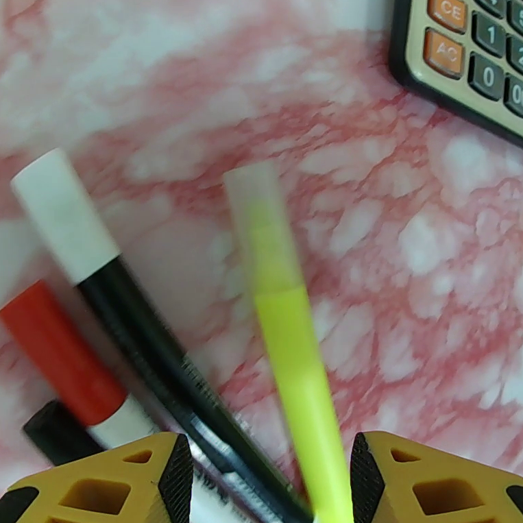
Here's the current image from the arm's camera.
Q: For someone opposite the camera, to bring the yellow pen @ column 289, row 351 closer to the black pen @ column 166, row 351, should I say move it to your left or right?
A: Right
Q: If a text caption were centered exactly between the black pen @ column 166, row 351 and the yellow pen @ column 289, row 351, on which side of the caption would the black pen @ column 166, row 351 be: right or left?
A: Left
